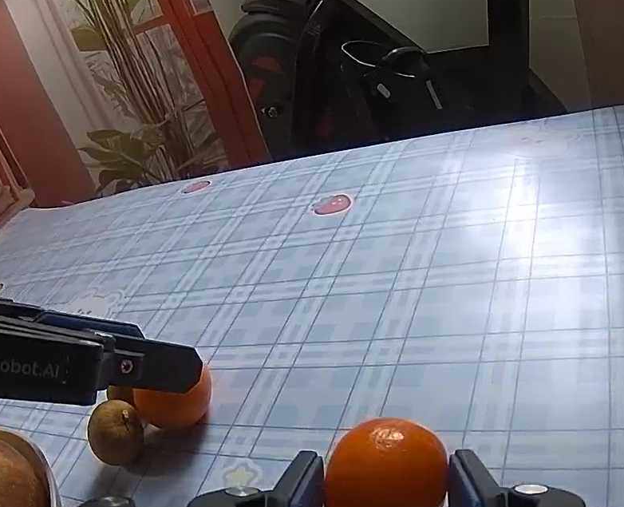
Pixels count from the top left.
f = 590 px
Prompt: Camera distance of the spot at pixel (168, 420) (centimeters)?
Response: That's 24.5 centimeters.

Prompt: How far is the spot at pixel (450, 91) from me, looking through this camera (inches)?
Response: Roughly 37.7 inches.

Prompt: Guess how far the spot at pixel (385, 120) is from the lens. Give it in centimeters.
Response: Close to 120.3 centimeters.

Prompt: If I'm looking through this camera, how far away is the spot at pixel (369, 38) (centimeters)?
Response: Approximately 104.9 centimeters.

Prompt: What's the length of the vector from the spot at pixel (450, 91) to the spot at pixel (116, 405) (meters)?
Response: About 0.846 meters.

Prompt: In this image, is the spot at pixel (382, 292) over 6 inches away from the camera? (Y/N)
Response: Y

